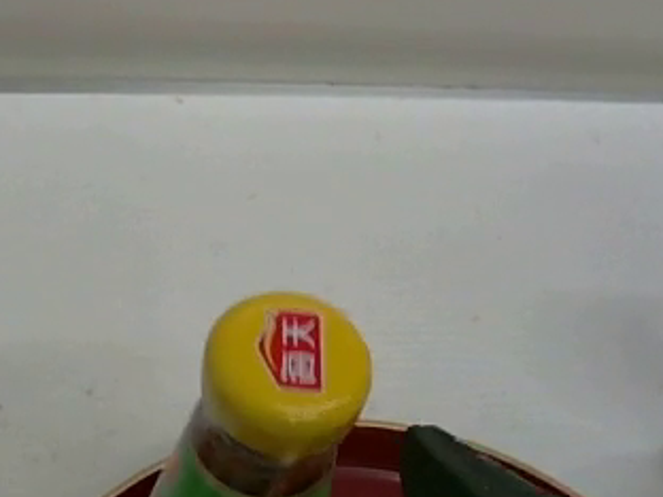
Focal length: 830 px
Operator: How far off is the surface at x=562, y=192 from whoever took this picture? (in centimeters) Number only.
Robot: 49.5
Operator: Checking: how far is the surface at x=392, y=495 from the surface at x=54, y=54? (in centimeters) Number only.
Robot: 31.8
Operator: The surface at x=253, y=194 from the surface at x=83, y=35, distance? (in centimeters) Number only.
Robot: 14.0
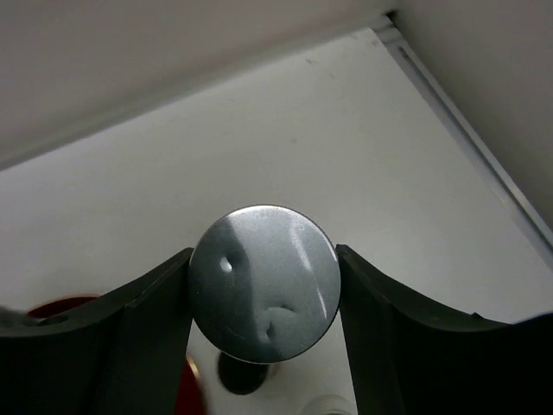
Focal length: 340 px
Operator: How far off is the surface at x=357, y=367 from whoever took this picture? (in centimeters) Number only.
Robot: 11.0
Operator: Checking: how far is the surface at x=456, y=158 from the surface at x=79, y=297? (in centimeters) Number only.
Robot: 47.7
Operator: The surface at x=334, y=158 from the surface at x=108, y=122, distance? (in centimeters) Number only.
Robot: 33.9
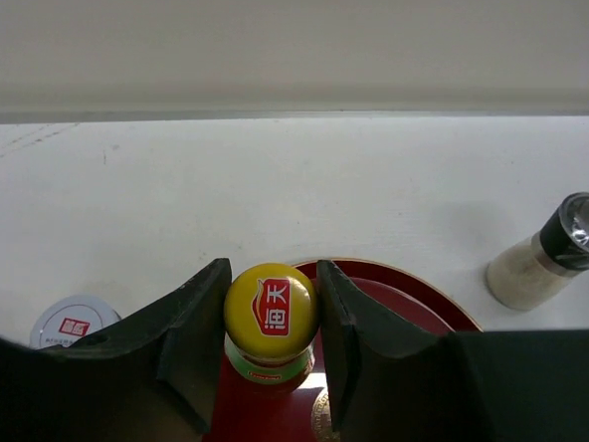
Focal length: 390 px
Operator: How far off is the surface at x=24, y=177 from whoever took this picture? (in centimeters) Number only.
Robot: 46.3
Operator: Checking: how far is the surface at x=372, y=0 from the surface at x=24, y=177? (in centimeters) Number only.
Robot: 45.8
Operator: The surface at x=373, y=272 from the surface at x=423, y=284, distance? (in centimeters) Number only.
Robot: 5.1
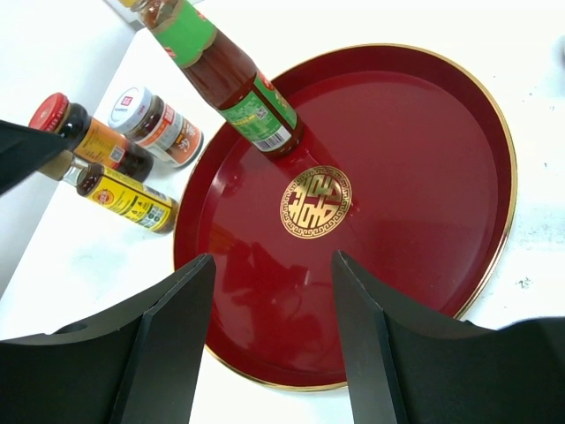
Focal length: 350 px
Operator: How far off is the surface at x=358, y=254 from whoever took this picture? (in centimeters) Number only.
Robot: 26.5
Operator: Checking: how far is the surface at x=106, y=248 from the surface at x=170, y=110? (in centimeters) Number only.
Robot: 20.9
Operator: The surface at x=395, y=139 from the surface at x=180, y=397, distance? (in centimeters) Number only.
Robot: 25.3
